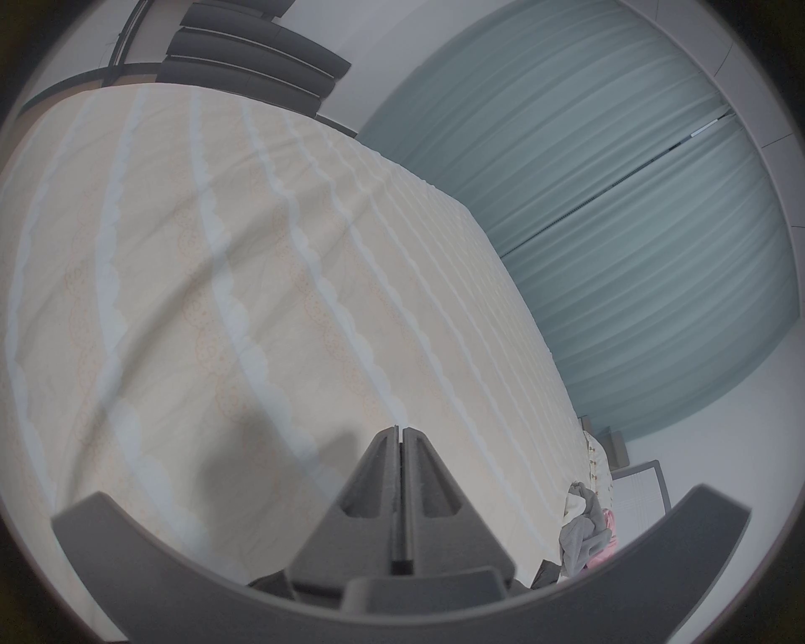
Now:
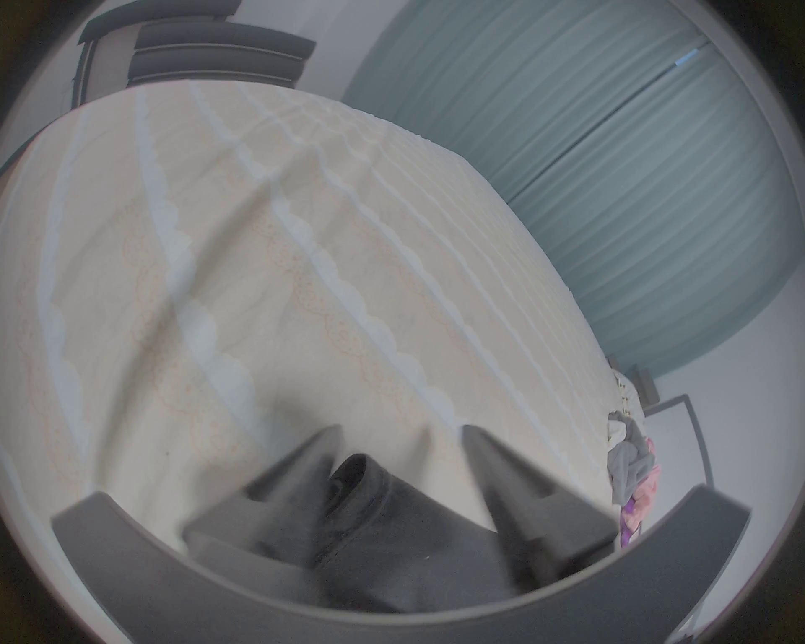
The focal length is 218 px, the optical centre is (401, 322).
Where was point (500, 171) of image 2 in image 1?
[499, 225]
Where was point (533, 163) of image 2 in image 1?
[533, 222]
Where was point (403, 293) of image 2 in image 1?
[341, 395]
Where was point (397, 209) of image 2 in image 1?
[365, 281]
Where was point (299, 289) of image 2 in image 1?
[221, 394]
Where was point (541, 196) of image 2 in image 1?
[535, 255]
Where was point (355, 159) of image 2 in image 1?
[335, 214]
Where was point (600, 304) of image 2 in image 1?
[580, 366]
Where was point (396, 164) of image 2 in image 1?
[384, 219]
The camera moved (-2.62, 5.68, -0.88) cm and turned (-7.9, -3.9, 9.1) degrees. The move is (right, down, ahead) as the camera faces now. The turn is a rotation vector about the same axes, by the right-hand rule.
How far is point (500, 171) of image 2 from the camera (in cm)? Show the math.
Same point in image 1: (499, 225)
Lens distortion: too large to triangulate
Estimated depth ~ 111.9 cm
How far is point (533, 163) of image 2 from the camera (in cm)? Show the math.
Same point in image 1: (533, 222)
Lens distortion: too large to triangulate
Estimated depth ~ 99.4 cm
